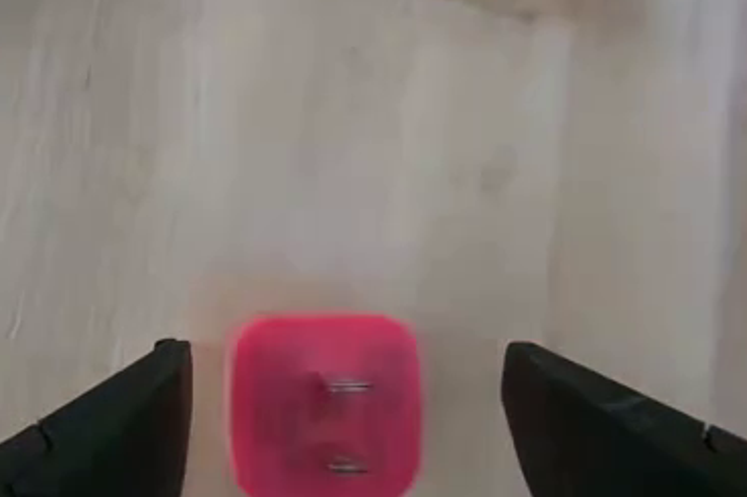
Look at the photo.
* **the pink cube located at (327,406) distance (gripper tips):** 8 mm
